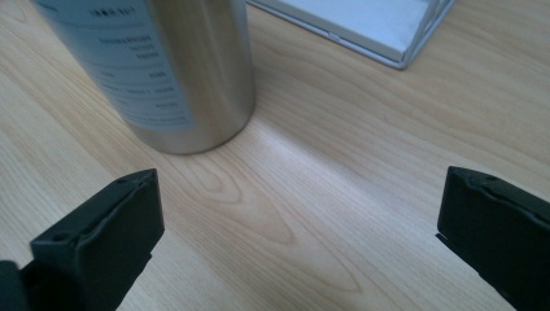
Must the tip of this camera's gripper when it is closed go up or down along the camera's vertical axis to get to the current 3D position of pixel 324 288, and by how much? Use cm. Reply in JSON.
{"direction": "down", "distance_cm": 5.9}

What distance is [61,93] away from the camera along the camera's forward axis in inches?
8.11

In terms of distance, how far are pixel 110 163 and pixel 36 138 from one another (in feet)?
0.194

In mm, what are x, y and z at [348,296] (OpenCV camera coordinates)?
(36, 68, 136)

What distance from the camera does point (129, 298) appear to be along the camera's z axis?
5.38 inches

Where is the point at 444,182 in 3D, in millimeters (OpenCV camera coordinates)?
(100, 16, 165)

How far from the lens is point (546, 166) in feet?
0.557

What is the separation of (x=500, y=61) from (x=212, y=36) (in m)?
0.223

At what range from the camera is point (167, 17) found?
10.3 cm

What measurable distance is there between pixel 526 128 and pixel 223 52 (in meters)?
0.198

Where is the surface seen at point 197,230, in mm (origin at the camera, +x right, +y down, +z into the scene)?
(-42, 41, 153)

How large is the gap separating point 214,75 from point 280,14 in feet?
0.470

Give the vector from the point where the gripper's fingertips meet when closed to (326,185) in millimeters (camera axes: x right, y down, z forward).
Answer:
(21, 12, 53)

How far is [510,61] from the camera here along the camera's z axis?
0.215 m

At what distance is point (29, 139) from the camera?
0.609 feet

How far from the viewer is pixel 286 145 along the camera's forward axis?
0.180 m

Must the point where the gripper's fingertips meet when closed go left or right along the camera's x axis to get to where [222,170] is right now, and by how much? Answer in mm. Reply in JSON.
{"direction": "left", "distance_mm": 40}

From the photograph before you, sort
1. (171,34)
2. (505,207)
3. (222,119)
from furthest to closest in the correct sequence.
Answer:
(222,119) → (171,34) → (505,207)

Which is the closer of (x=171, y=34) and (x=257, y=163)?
(x=171, y=34)

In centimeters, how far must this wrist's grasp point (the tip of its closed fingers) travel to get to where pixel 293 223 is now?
5.2

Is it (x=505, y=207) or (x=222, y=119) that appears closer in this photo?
(x=505, y=207)

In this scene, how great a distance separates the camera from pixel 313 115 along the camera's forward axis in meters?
0.192

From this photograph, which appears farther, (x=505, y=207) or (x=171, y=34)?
(x=171, y=34)

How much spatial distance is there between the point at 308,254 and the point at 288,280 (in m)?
0.016

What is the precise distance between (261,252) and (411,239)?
8.0 cm

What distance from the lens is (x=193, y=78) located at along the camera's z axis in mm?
130

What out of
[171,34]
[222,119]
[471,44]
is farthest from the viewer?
[471,44]
